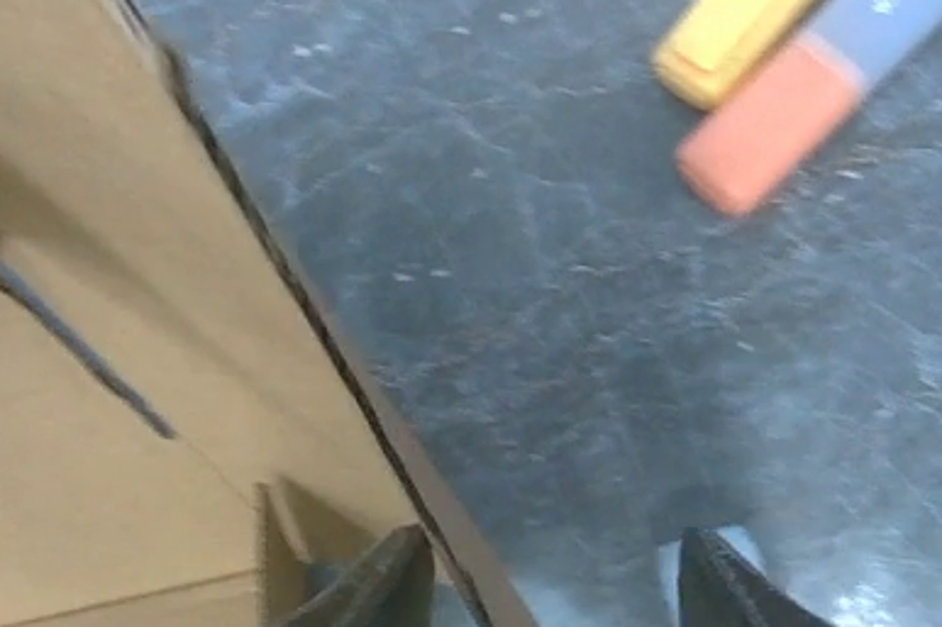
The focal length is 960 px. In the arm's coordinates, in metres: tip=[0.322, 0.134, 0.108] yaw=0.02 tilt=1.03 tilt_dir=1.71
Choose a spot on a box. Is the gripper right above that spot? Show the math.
Box: at (25, 537)
Spot straight below the gripper: (631, 554)
Error right in the image ~ -0.144 m
Error up in the image ~ 0.005 m
Image right, in the arm's axes = (cos(yaw), sin(yaw)) = (cos(0.02), sin(0.02)) = (1.000, 0.020)
Image up, in the arm's axes = (-sin(yaw), cos(yaw)) = (-0.020, 1.000)
Move = error right * image right + error up * image up = -0.144 * (1.000, 0.020) + 0.005 * (-0.020, 1.000) = (-0.144, 0.002) m
New position = tip + move = (0.322, 0.134) + (-0.144, 0.002) = (0.178, 0.136) m
Distance to move = sqrt((-0.144)**2 + 0.002**2) = 0.144 m
Lined up (within 0.02 m)? 0.144 >= 0.02, so no
